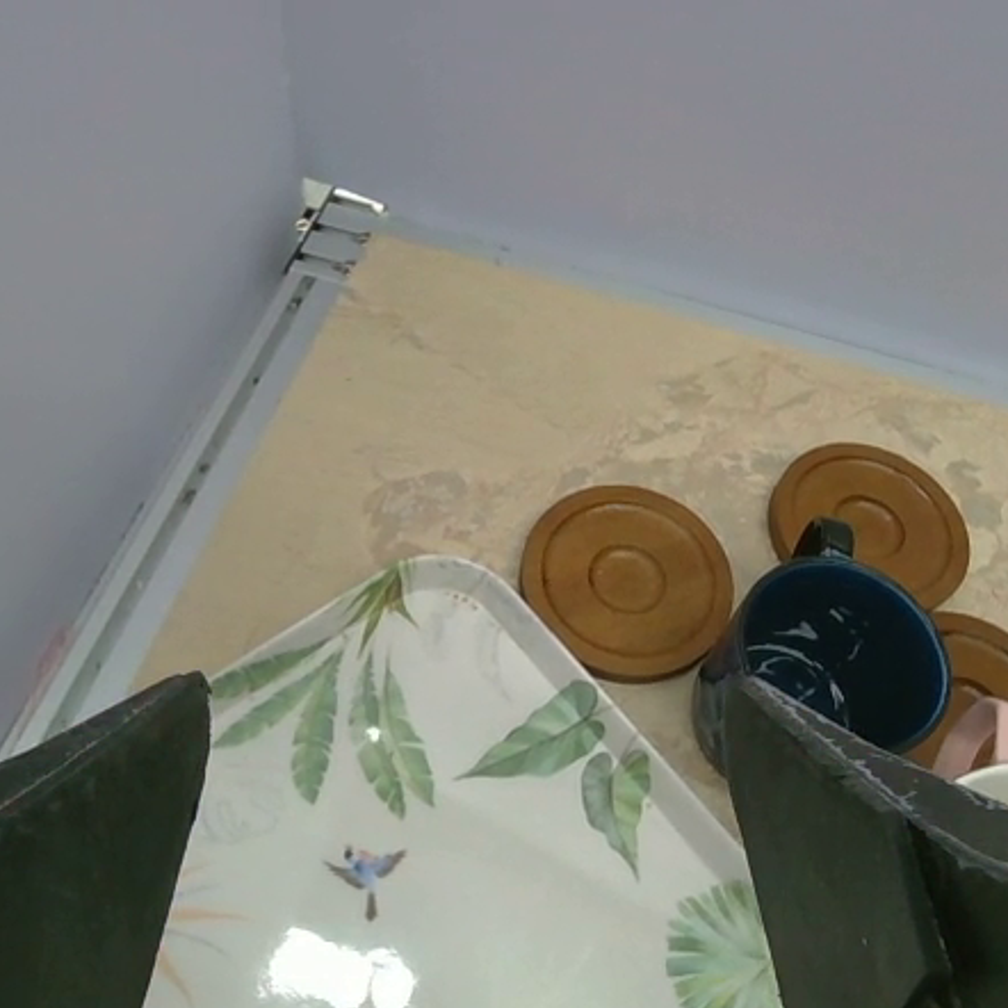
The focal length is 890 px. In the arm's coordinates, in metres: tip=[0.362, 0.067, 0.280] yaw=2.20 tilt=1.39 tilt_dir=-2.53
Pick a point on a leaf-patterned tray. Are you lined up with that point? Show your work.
Leaf-patterned tray: pixel (454, 881)
Going straight down, the gripper lands at: (431, 931)
Gap right in the picture ≈ 0.008 m
Gap up in the picture ≈ 0.020 m
Picture right, in the arm's axes = (cos(yaw), sin(yaw)) = (cos(2.20), sin(2.20)) = (-0.589, 0.808)
Picture up, in the arm's axes = (-sin(yaw), cos(yaw)) = (-0.808, -0.589)
Move = gap right * picture right + gap up * picture up = 0.008 * (-0.589, 0.808) + 0.020 * (-0.808, -0.589) = (-0.021, -0.005) m
New position = tip + move = (0.362, 0.067) + (-0.021, -0.005) = (0.341, 0.062) m
Length of the move = sqrt((-0.021)^2 + (-0.005)^2) = 0.022 m
Lined up (within 0.02 m)? 0.022 >= 0.02, so no
